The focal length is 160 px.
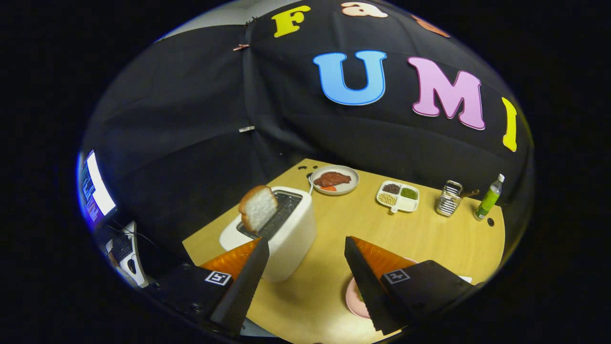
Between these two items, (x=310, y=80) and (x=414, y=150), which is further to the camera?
(x=310, y=80)

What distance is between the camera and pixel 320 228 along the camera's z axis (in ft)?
1.455

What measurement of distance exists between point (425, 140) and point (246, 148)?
0.956 metres

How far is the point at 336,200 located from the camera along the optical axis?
55.8 centimetres

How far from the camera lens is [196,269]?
0.207 ft

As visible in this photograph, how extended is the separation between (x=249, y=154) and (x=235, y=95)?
43.6 centimetres

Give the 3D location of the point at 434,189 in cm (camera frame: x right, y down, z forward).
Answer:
(54.5, 5.5, 52.3)

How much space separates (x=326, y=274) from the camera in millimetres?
299

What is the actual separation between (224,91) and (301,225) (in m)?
0.884

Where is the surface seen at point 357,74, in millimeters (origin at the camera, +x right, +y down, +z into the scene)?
(208, -515, 512)

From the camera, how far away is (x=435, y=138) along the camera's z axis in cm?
47.9

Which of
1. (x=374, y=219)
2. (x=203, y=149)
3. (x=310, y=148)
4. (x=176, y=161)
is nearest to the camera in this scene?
(x=374, y=219)

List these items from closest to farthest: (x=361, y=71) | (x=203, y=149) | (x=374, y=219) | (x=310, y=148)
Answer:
(x=374, y=219)
(x=361, y=71)
(x=203, y=149)
(x=310, y=148)

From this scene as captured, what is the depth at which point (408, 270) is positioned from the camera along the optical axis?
65 mm

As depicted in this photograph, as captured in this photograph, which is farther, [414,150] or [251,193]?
[414,150]

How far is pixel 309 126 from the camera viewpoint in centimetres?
80.1

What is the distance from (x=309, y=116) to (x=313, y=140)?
0.151 meters

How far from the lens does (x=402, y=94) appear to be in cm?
46.5

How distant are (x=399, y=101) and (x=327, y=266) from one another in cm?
70.6

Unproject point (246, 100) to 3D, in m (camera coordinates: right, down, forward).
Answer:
(-0.382, -0.542, 0.786)

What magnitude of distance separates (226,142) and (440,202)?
1062 millimetres

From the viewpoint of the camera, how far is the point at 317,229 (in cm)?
44.1

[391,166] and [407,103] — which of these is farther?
[391,166]
